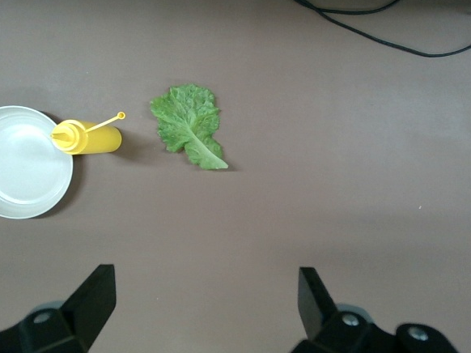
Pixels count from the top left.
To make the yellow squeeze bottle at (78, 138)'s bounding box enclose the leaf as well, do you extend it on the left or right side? Right
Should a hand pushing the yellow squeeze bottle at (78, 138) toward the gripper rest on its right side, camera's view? No
